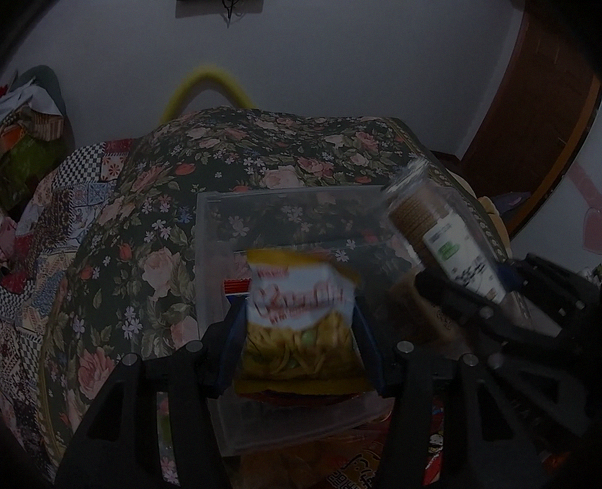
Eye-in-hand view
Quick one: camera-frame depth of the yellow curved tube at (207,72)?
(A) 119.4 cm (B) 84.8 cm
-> (B) 84.8 cm
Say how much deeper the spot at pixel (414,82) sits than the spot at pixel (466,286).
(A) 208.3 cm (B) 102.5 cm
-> (B) 102.5 cm
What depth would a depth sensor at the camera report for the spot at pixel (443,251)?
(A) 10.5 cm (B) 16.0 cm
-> (A) 10.5 cm
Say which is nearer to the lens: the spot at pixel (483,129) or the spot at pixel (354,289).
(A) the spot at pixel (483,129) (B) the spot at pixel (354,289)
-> (B) the spot at pixel (354,289)
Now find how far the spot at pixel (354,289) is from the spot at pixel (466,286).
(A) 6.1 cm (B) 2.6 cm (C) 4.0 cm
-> (A) 6.1 cm
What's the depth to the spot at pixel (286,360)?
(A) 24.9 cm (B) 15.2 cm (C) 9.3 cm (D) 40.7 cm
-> (C) 9.3 cm
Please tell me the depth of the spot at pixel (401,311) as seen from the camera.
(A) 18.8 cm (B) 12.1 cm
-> (A) 18.8 cm
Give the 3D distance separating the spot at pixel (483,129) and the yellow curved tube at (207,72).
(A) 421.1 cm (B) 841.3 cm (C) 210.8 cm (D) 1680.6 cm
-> (C) 210.8 cm
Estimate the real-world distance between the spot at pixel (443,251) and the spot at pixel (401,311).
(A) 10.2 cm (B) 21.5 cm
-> (A) 10.2 cm
